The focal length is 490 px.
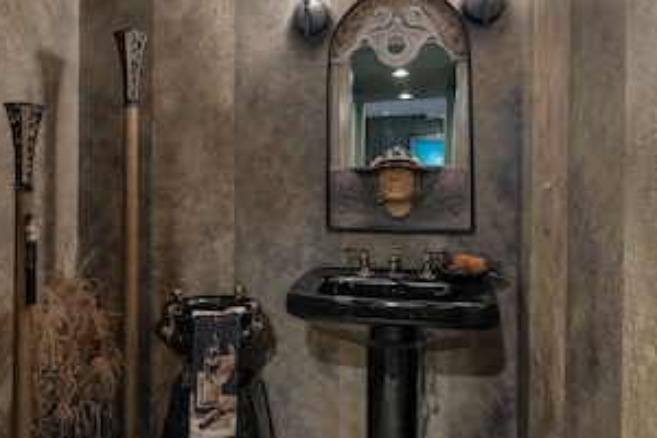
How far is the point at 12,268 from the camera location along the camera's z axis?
2.04 metres

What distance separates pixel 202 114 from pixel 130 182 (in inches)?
18.2

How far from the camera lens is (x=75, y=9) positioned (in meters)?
2.34

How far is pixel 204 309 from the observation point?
6.50 ft

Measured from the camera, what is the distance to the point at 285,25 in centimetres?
218

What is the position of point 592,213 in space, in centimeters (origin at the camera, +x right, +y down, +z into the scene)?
(58, -2, 111)

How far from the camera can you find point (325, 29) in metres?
2.14

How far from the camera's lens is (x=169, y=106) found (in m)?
2.27

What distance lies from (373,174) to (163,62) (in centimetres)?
114

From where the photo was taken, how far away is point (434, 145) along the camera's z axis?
210 centimetres

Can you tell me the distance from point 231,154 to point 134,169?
43cm

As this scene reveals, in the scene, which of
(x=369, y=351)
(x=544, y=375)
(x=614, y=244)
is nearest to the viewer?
(x=614, y=244)

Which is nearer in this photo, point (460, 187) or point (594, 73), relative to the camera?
point (594, 73)

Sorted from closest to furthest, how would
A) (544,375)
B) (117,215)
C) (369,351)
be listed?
(544,375), (369,351), (117,215)

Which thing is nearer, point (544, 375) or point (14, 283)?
point (544, 375)

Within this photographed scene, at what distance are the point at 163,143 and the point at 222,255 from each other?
2.00ft

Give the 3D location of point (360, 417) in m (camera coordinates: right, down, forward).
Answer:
(0.13, 0.86, 2.16)

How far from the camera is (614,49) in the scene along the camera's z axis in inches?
38.0

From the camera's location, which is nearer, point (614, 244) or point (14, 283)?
point (614, 244)

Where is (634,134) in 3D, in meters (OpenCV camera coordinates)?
(0.54, -0.15, 0.89)

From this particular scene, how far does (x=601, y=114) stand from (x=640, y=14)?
0.24 metres

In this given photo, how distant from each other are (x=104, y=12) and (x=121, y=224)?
1063 millimetres

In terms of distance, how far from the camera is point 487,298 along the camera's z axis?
1774 mm
